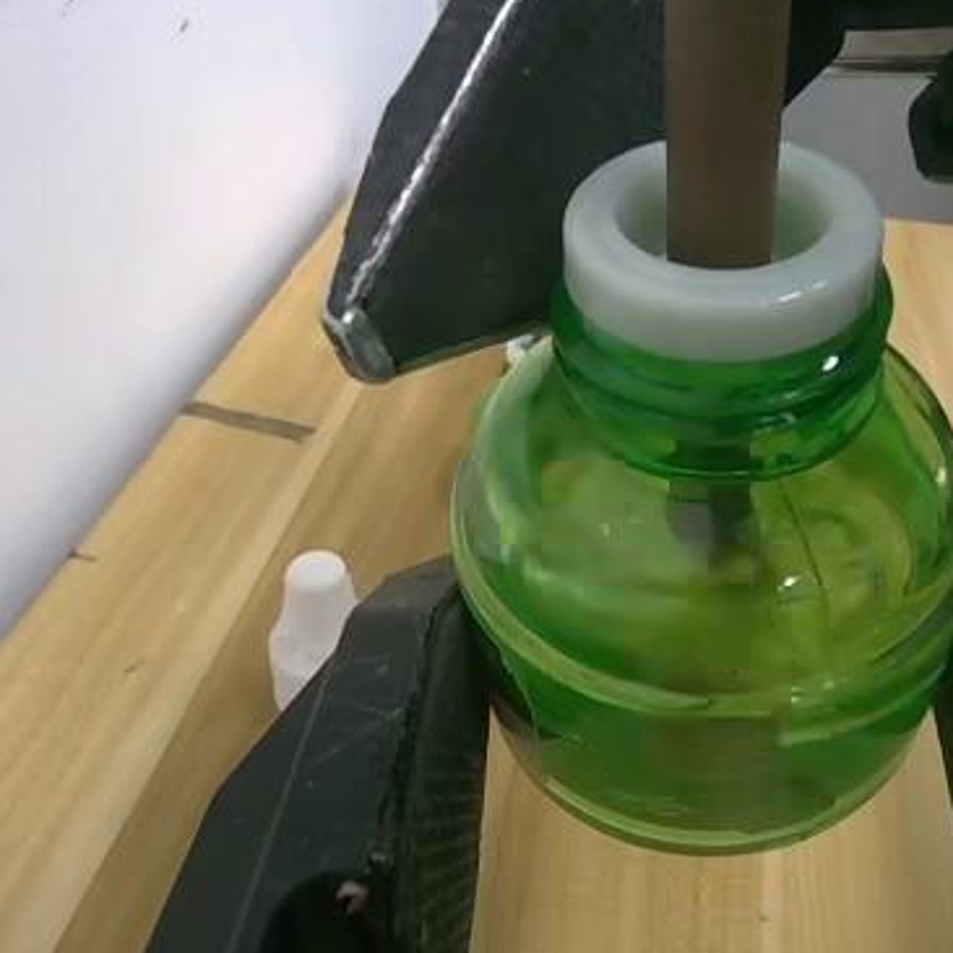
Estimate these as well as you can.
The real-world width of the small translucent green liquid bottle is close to 3.9 centimetres.
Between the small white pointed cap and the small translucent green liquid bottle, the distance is 17.4 centimetres.
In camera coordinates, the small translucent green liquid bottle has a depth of 6.9 centimetres.
